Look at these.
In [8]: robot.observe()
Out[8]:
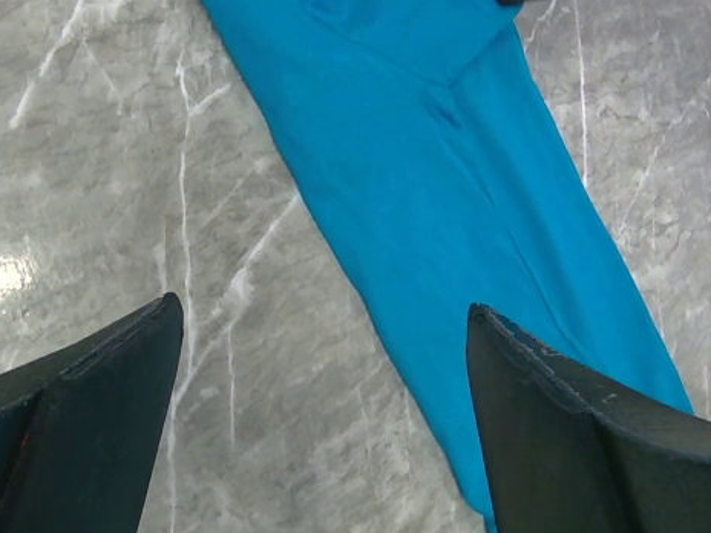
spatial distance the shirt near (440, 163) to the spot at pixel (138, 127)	7.1 inches
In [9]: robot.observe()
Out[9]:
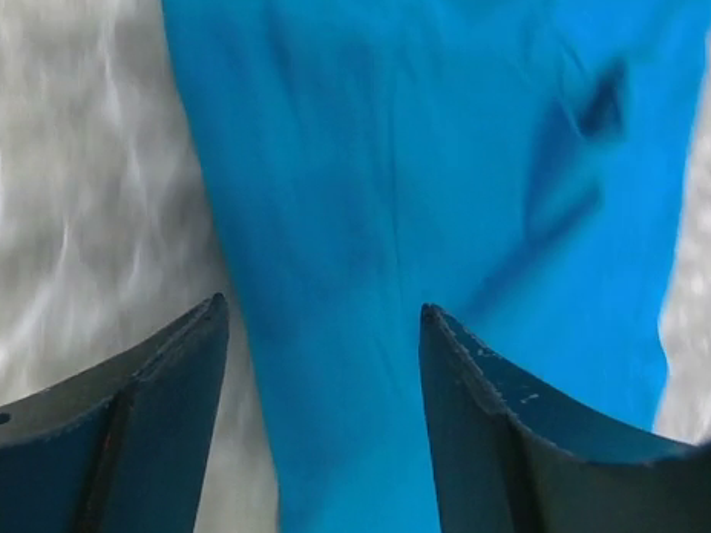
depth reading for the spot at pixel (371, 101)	7.6 inches
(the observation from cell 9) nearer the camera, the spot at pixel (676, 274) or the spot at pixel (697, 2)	the spot at pixel (697, 2)
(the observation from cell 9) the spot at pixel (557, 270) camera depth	9.8 inches
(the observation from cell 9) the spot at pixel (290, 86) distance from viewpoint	7.1 inches
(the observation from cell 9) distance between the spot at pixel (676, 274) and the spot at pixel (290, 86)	8.8 inches
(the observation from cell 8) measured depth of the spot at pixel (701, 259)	19.5 inches
